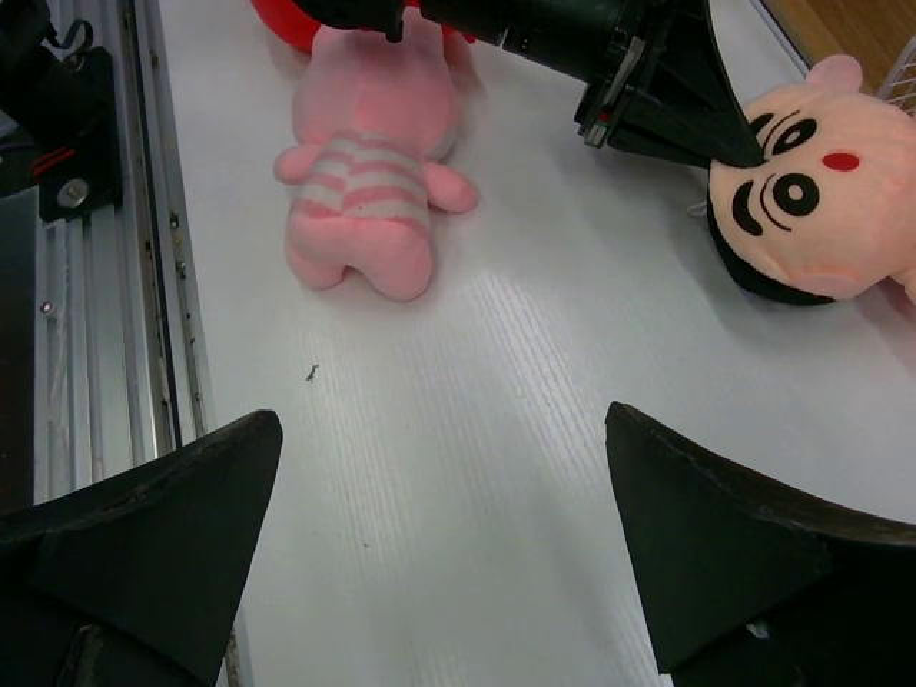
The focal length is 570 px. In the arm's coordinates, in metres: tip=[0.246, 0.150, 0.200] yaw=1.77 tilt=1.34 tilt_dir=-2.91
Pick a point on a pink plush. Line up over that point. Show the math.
Pink plush: pixel (377, 118)
Going straight down, the gripper lands at: (503, 527)
Gap right in the image: about -0.062 m
Gap up in the image: about 0.236 m
Image right, in the arm's axes = (cos(yaw), sin(yaw)) = (cos(1.77), sin(1.77)) = (-0.198, 0.980)
Image up, in the arm's axes = (-sin(yaw), cos(yaw)) = (-0.980, -0.198)
Move = gap right * image right + gap up * image up = -0.062 * (-0.198, 0.980) + 0.236 * (-0.980, -0.198) = (-0.219, -0.107) m
Goal = tip + move = (0.246, 0.150) + (-0.219, -0.107) = (0.027, 0.043) m
Distance to move = sqrt((-0.219)^2 + (-0.107)^2) = 0.244 m
Lined up before the move (within 0.02 m)? 0.244 >= 0.02, so no
